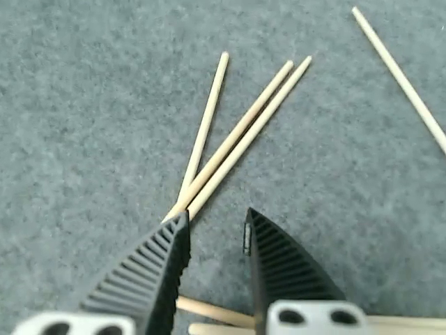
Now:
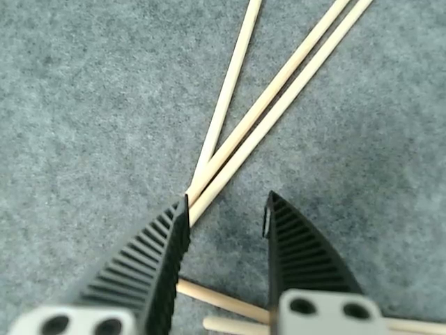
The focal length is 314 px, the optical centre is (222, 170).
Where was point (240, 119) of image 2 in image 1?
[214, 158]
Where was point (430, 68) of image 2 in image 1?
[356, 112]
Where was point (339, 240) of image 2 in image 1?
[310, 246]
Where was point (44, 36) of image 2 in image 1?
[64, 115]
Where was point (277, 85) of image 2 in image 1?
[240, 131]
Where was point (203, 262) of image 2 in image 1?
[188, 276]
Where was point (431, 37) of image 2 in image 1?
[351, 93]
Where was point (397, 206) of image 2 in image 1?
[355, 214]
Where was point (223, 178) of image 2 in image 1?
[202, 199]
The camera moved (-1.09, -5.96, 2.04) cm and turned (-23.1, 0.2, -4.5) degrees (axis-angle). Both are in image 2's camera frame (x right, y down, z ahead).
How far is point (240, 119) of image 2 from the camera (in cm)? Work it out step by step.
Same point in image 1: (214, 158)
Lens distortion: small
Without the rotation = (214, 158) rotated by (23.1, -0.2, 4.5) degrees = (218, 21)
Disparity in y = 21 − 119 = -98 px
Pixels from centre = 21 − 170 = -149 px
Depth = (focal length × move down − pixels from centre × move ahead) ÷ disparity = (314 × (-5.96) − (-149) × 2.04) ÷ (-98) = (-1871.44 − (-303.96)) ÷ (-98) = -1567.48 ÷ (-98) = 16.0 cm
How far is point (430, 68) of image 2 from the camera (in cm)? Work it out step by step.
Same point in image 1: (356, 112)
Lens distortion: small
Without the rotation = (356, 112) rotated by (23.1, -0.2, 4.5) degrees = (388, -24)
Disparity in y = -24 − 68 = -92 px
Pixels from centre = -24 − 170 = -194 px
Depth = (focal length × move down − pixels from centre × move ahead) ÷ disparity = (314 × (-5.96) − (-194) × 2.04) ÷ (-92) = (-1871.44 − (-395.76)) ÷ (-92) = -1475.68 ÷ (-92) = 16.0 cm
